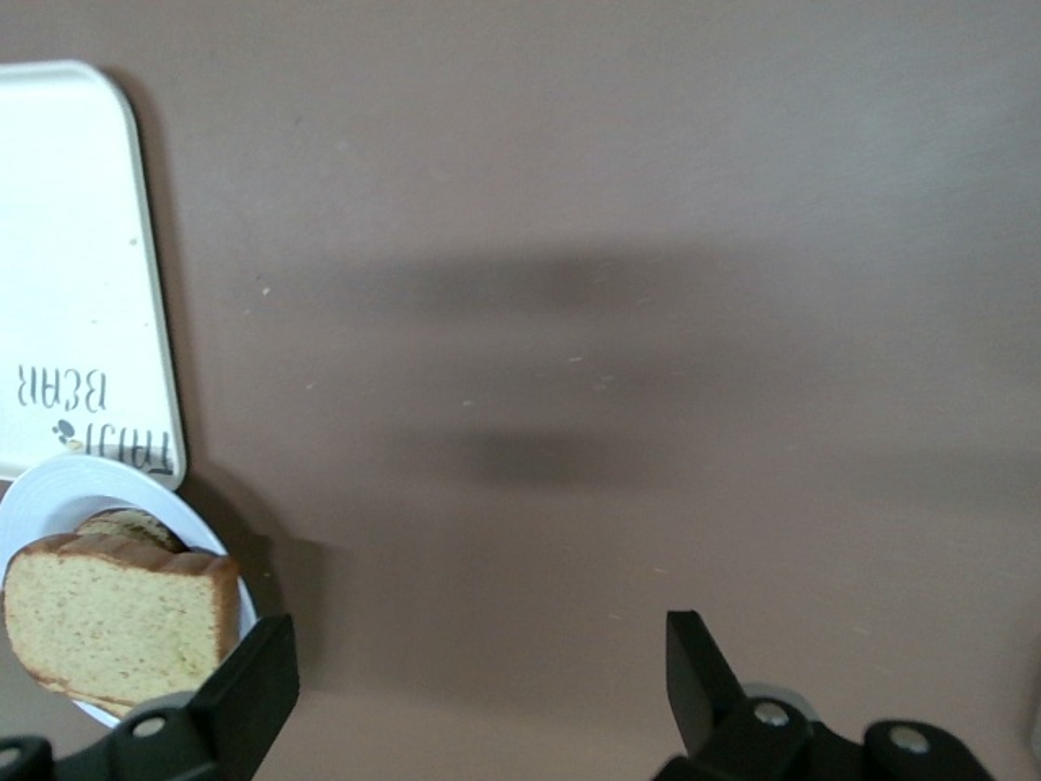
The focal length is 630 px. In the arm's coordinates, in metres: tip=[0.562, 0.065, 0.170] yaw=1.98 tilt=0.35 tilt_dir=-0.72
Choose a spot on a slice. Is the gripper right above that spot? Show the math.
Slice: pixel (121, 622)
Spot straight below the gripper: (604, 425)
Offset right in the image ≈ -0.274 m
Offset up in the image ≈ -0.126 m
Image right, in the arm's axes = (cos(yaw), sin(yaw)) = (cos(1.98), sin(1.98)) = (-0.398, 0.917)
Image up, in the arm's axes = (-sin(yaw), cos(yaw)) = (-0.917, -0.398)
Move = offset right * image right + offset up * image up = -0.274 * (-0.398, 0.917) + (-0.126) * (-0.917, -0.398) = (0.225, -0.201) m
New position = tip + move = (0.562, 0.065) + (0.225, -0.201) = (0.787, -0.136) m
Length of the move = sqrt(0.225^2 + (-0.201)^2) = 0.302 m
Lined up (within 0.02 m)? 0.302 >= 0.02, so no
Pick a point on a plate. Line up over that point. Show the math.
Plate: pixel (67, 488)
Spot straight below the gripper: (604, 425)
Offset right in the image ≈ -0.345 m
Offset up in the image ≈ -0.063 m
Image right, in the arm's axes = (cos(yaw), sin(yaw)) = (cos(1.98), sin(1.98)) = (-0.398, 0.917)
Image up, in the arm's axes = (-sin(yaw), cos(yaw)) = (-0.917, -0.398)
Move = offset right * image right + offset up * image up = -0.345 * (-0.398, 0.917) + (-0.063) * (-0.917, -0.398) = (0.195, -0.291) m
New position = tip + move = (0.562, 0.065) + (0.195, -0.291) = (0.757, -0.226) m
Length of the move = sqrt(0.195^2 + (-0.291)^2) = 0.350 m
Lined up before moving (within 0.02 m)? 0.350 >= 0.02, so no
